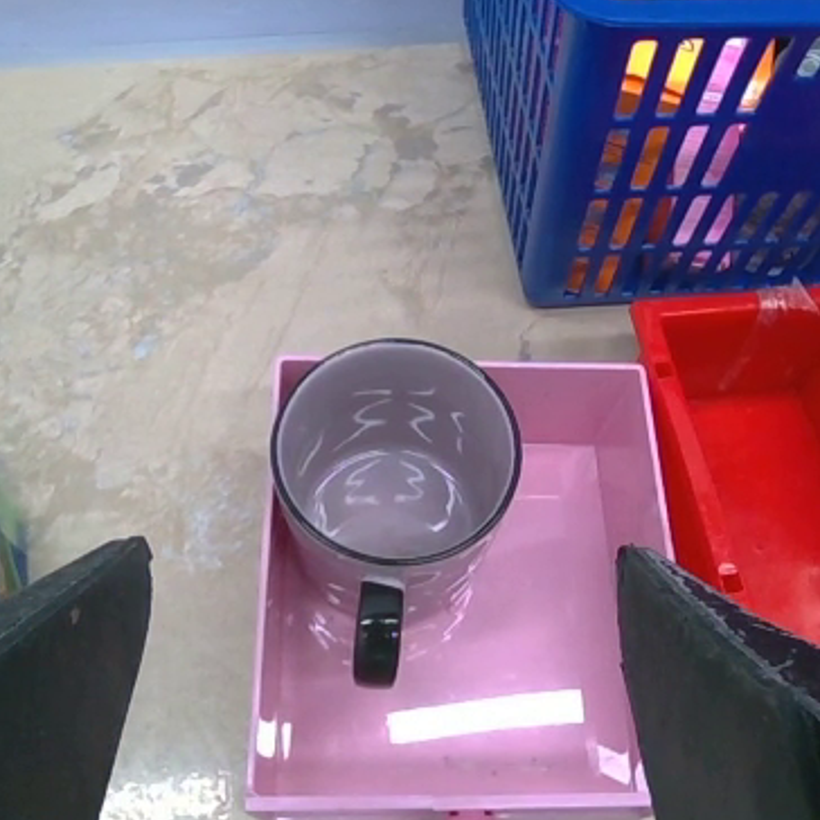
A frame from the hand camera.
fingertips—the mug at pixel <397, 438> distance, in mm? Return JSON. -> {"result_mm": 224}
